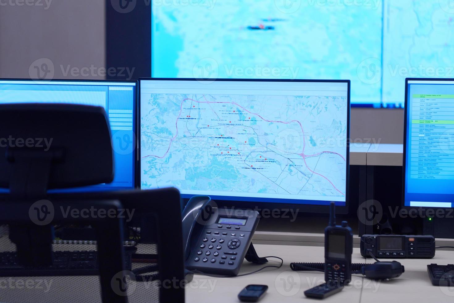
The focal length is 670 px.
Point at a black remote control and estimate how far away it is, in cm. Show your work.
Location: (323, 290)
Edges: (304, 295), (343, 285)
Size in the image = √((343 - 304)² + (295 - 285)²) = 40 px
Actual size ≈ 8.7 cm
Depth = focal length × actual size / size in the image = 670 × 8.7 / 40 = 145.7 cm
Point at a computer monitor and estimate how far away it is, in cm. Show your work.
Location: (247, 140)
Edges: (141, 130), (346, 151)
Size in the image = √((346 - 141)² + (151 - 130)²) = 206 px
Actual size ≈ 53.2 cm
Depth = focal length × actual size / size in the image = 670 × 53.2 / 206 = 173.0 cm
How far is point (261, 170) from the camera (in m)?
1.732
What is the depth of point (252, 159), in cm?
173.5
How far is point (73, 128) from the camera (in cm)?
117.3
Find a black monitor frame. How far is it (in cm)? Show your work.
Location: (264, 205)
Edges: (139, 96), (348, 192)
Size in the image = √((348 - 139)² + (192 - 96)²) = 230 px
Actual size ≈ 58.9 cm
Depth = focal length × actual size / size in the image = 670 × 58.9 / 230 = 171.6 cm
